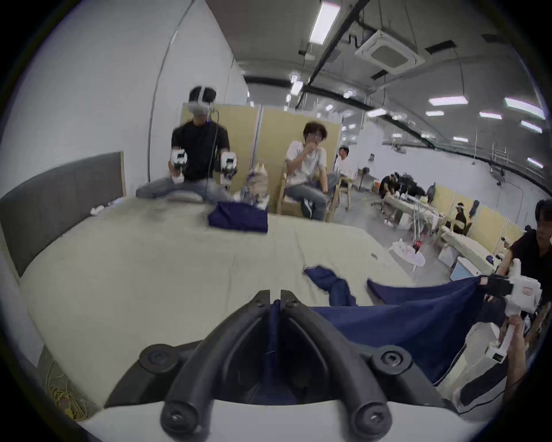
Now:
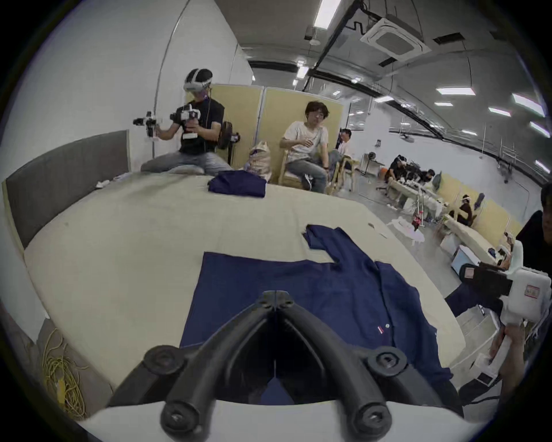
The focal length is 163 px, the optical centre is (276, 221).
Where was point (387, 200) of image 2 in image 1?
[383, 216]
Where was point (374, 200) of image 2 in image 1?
[370, 216]
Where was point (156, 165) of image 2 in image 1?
[152, 190]
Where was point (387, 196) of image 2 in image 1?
[382, 212]
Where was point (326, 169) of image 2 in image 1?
[325, 193]
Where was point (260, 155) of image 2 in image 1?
[257, 179]
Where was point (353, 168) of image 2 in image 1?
[349, 186]
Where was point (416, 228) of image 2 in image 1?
[416, 250]
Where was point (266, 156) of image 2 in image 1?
[264, 180]
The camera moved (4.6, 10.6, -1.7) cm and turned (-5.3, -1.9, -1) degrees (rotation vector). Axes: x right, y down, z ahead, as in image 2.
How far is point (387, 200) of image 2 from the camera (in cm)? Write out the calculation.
Same point in image 1: (383, 216)
Lens distortion: too large to triangulate
Depth ≈ 348.7 cm
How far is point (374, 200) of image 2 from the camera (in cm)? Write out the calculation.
Same point in image 1: (370, 216)
Lens distortion: too large to triangulate
Depth ≈ 322.7 cm
